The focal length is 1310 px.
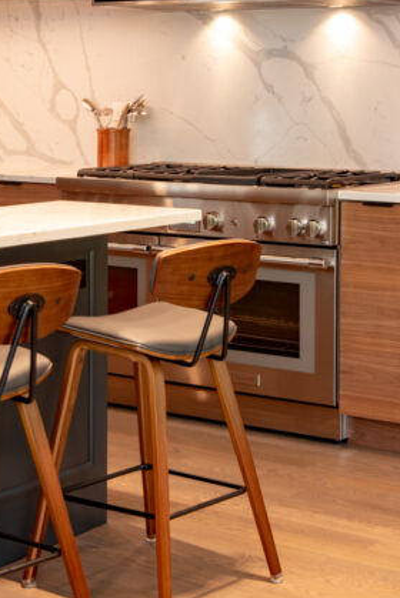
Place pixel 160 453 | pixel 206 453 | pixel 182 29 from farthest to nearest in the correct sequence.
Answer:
pixel 182 29
pixel 206 453
pixel 160 453

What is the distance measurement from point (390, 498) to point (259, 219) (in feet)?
3.62

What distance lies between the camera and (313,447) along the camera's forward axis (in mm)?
4586

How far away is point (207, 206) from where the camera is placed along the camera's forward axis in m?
4.70

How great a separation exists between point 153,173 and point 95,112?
2.17 ft

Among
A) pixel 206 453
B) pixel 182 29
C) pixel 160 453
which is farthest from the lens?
pixel 182 29

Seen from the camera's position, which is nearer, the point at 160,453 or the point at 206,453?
the point at 160,453

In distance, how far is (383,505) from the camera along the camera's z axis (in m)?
3.96

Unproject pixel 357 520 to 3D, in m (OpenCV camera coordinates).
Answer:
(0.45, 0.63, 3.81)

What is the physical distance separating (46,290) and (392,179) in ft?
7.85

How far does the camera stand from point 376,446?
15.1 ft

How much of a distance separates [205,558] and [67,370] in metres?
0.65

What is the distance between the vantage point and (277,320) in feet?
15.1

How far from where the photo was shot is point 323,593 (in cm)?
323

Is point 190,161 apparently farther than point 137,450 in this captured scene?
Yes

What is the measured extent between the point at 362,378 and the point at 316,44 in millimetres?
1371

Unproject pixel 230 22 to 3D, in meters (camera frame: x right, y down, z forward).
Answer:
(0.12, -1.11, 5.22)

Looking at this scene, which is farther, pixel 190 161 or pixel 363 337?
pixel 190 161

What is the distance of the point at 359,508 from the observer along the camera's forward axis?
12.9 feet

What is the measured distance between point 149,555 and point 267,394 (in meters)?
1.28

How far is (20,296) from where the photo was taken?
2572 mm

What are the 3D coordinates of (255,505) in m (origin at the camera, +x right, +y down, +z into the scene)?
(0.13, 0.51, 3.25)

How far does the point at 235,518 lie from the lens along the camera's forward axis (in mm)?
3779
